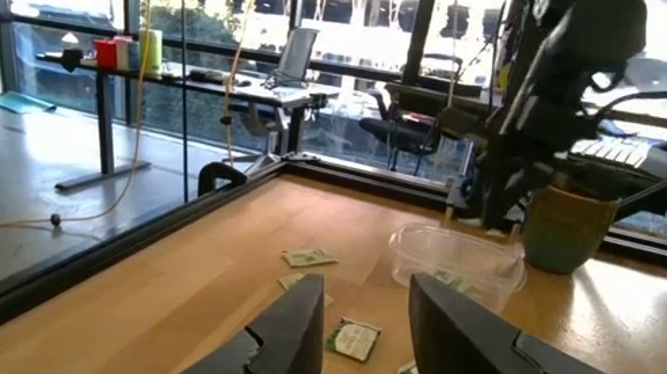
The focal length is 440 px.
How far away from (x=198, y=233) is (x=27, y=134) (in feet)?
11.859

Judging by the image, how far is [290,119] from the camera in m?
2.266

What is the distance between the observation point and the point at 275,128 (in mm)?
2110

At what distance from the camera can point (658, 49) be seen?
241.6 centimetres

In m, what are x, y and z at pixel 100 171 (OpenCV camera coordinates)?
(-1.504, -0.101, 2.772)

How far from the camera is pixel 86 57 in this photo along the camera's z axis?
225.4cm

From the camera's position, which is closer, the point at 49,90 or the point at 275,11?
the point at 275,11

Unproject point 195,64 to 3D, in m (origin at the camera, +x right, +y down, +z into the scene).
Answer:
(-1.039, -0.919, 3.310)

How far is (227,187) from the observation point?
26.59 inches

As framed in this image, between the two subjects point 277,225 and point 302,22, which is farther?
point 302,22

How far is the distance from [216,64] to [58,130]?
1.497 m

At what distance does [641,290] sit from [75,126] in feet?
13.730

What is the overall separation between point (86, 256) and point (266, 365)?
1.441ft

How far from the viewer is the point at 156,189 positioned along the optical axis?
8.999 ft

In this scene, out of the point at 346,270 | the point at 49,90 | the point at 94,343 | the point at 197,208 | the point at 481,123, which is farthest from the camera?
the point at 49,90

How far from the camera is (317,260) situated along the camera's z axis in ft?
1.740

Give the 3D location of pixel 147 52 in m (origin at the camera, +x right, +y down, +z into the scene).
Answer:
(-0.895, -0.645, 2.099)

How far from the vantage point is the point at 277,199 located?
703 mm

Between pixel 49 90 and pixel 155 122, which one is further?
pixel 49 90

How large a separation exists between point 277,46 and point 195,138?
3.026ft

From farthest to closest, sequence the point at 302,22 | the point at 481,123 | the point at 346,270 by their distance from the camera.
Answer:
the point at 302,22 > the point at 346,270 > the point at 481,123

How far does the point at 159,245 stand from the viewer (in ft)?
1.642

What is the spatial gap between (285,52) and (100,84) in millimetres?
1098
